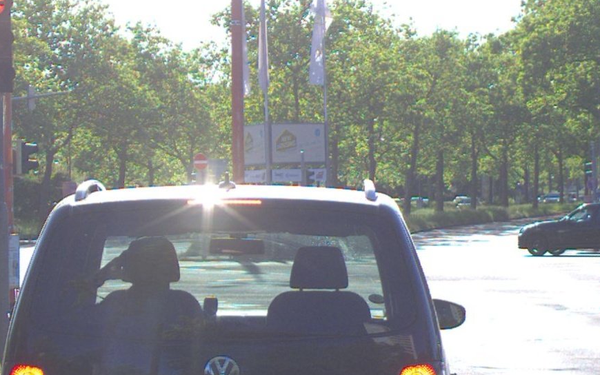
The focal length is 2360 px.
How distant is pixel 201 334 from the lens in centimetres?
970

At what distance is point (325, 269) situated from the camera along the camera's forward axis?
8.05 meters

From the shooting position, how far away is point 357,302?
8032mm

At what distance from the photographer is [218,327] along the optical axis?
986 cm

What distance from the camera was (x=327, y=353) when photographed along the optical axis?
8058 millimetres

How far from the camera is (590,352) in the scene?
27.2 meters

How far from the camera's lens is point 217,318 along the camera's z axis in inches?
387

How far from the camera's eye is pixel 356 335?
8001mm
